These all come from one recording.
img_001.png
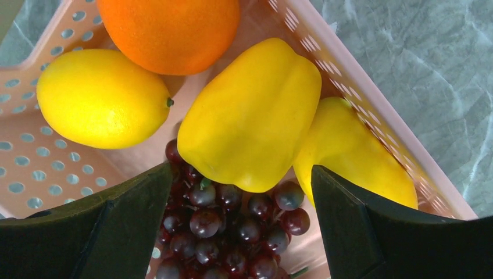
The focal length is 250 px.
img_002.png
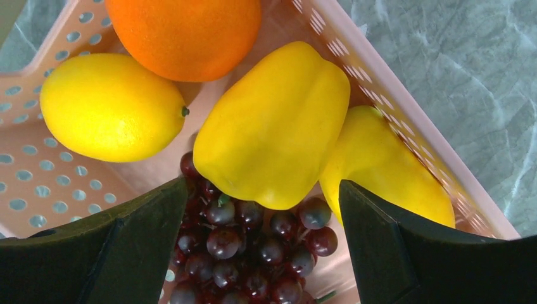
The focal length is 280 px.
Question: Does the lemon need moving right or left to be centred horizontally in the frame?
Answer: right

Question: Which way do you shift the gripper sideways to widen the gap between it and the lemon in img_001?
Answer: right

